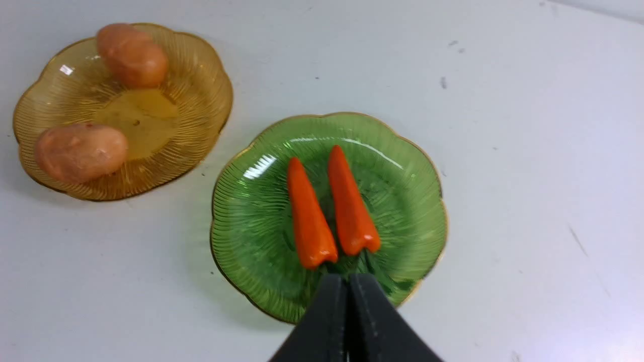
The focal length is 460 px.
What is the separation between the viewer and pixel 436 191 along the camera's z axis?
49.3 centimetres

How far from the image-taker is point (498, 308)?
0.474m

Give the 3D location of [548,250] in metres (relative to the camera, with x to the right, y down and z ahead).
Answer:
(0.248, 0.069, 0.501)

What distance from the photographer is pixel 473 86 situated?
590 millimetres

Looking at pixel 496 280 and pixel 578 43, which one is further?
pixel 578 43

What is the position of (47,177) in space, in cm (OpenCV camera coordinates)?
(-29.0, -1.0, 48.4)

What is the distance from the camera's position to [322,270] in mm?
462

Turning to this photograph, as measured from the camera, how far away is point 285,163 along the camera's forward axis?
519mm

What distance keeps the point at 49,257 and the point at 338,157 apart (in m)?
0.320

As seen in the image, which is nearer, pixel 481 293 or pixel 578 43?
pixel 481 293

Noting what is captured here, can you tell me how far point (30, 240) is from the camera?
0.478m

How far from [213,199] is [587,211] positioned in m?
0.418

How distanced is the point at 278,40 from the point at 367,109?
156 millimetres

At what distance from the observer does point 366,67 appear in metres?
0.599

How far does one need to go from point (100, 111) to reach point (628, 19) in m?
0.705

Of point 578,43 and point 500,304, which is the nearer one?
point 500,304

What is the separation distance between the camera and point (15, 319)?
448 mm

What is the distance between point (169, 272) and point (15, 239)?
0.544 ft

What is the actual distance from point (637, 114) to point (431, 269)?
349mm

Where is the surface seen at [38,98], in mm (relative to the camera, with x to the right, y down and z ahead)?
(-323, -101, 522)

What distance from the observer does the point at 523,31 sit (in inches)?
24.63
